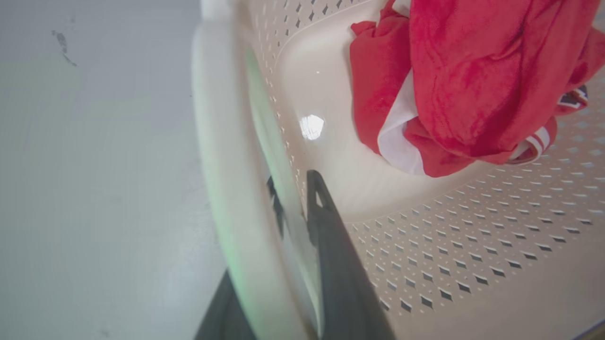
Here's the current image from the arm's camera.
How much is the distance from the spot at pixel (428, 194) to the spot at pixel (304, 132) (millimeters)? Close to 158 mm.
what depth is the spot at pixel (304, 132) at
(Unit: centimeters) Roughly 24.4 cm.
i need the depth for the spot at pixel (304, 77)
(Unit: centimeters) The depth is 23.5 cm.
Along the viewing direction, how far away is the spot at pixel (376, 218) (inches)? Close to 10.2 in.
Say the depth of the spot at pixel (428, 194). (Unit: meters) The spot at pixel (428, 194) sits about 0.263 m away.
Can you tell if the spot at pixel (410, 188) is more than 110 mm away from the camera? yes
